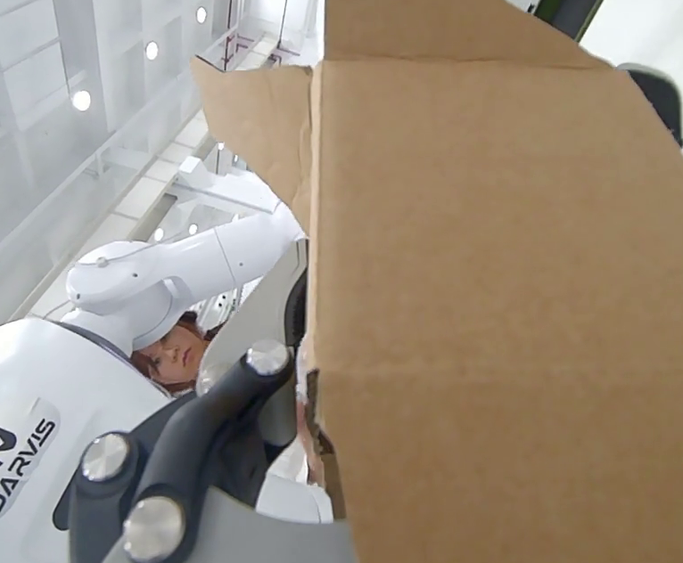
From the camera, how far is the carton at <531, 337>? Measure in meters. 0.066
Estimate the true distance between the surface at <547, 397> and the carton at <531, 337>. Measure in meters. 0.009
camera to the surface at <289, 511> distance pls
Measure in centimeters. 49.4
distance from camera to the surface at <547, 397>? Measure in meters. 0.062
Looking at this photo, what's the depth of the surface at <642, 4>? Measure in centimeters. 37.2
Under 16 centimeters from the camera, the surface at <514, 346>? yes
